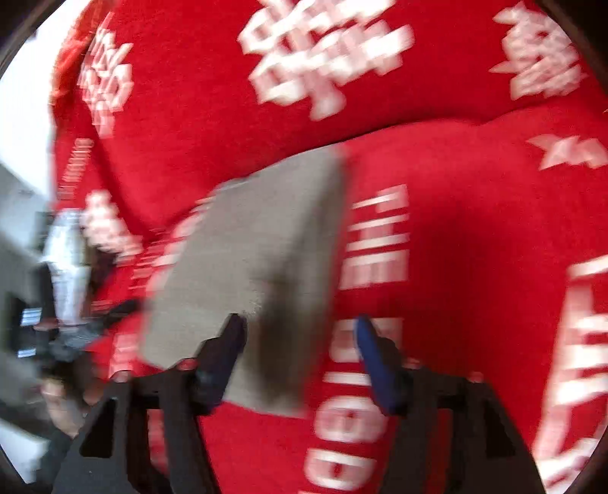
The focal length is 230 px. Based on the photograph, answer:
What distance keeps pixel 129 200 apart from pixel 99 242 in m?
0.419

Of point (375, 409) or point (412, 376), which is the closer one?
point (412, 376)

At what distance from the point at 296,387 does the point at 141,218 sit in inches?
23.68

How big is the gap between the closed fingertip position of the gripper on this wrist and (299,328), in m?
0.050

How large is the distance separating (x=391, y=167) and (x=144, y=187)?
1.549 feet

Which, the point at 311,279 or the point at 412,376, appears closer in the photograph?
the point at 412,376

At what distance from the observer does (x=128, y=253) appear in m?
0.655

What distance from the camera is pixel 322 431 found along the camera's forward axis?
12.6cm

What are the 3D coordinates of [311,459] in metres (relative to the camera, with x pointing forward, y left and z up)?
(0.117, -0.009, -0.138)

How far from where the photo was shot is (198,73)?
225 mm

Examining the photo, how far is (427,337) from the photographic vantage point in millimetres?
128

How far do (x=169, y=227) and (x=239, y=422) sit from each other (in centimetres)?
51.9

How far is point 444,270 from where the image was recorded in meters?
0.144

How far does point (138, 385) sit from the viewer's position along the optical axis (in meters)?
0.064

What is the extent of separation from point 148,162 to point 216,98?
8.11 inches

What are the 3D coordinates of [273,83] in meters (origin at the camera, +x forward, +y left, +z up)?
(0.225, 0.031, 0.215)

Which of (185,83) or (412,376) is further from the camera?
(185,83)

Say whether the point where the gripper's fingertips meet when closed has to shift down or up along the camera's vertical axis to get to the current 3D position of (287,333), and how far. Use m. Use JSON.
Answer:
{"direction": "down", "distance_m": 0.021}

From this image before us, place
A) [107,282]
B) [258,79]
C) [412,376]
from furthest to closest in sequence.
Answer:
[107,282] → [258,79] → [412,376]

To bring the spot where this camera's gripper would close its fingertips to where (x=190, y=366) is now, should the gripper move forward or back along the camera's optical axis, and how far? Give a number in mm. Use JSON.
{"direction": "back", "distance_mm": 54}

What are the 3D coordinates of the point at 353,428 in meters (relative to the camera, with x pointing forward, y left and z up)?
(0.117, -0.036, -0.108)

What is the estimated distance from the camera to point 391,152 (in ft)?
0.805

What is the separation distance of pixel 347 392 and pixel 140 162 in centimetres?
49.7

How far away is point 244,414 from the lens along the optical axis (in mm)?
159

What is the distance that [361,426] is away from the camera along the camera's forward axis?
11.6 cm

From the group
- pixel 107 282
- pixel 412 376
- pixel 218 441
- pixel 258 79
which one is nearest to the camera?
pixel 412 376

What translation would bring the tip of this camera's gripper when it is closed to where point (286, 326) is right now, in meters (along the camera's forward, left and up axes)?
(0.047, 0.010, -0.016)
